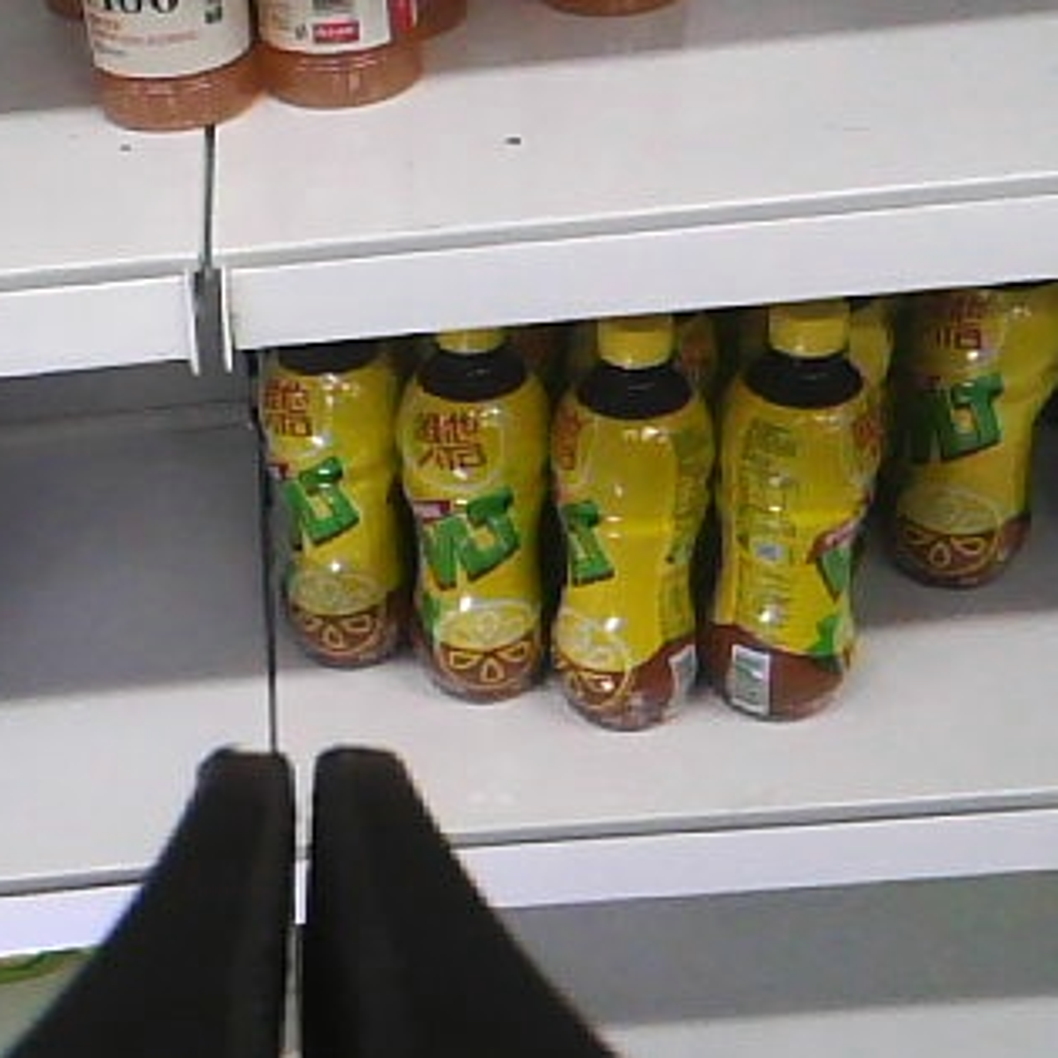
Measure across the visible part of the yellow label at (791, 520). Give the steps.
Physical size ≈ 5.4 cm
Edge pixels: (724, 515), (858, 526)
Size in the image = √((858 − 724)² + (526 − 515)²) = 134 px
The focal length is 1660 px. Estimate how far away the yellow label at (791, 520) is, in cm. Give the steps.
Depth = focal length × physical size ÷ size in the image = 1660 × 5.4 ÷ 134 = 66.9 cm
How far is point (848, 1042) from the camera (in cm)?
91.0
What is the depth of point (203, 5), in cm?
61.5
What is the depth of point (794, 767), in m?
0.736
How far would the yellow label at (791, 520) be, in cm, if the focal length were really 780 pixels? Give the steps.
Depth = focal length × physical size ÷ size in the image = 780 × 5.4 ÷ 134 = 31.4 cm
